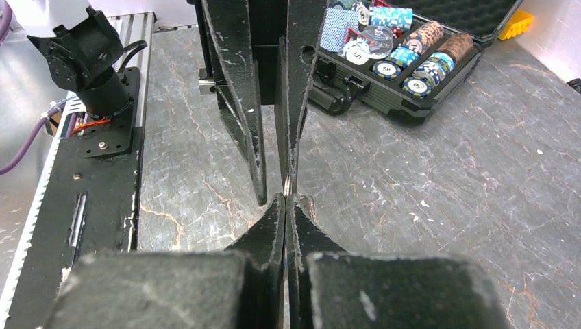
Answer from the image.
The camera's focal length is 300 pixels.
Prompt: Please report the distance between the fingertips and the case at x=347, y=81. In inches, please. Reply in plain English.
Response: Measured at the fingertips, my distance to the case at x=347, y=81 is 13.1 in.

